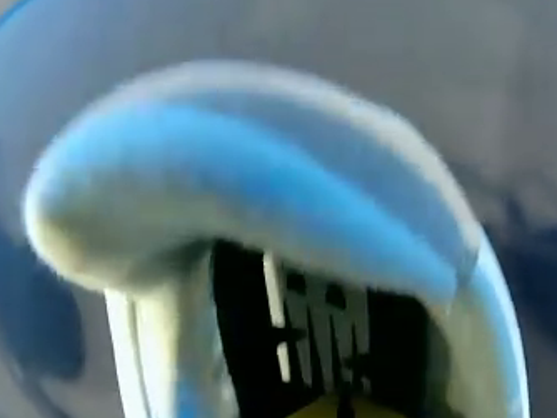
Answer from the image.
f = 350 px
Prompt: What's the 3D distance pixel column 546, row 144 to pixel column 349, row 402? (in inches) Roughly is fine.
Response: That's roughly 5 inches.

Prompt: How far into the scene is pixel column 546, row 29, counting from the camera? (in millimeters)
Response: Around 120 millimeters.

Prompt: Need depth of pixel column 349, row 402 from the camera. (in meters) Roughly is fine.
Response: The depth is 0.09 meters.

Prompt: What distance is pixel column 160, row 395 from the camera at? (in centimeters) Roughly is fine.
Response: Around 7 centimeters.

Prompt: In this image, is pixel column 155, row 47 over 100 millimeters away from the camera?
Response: Yes

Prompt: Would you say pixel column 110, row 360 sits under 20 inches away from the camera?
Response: Yes

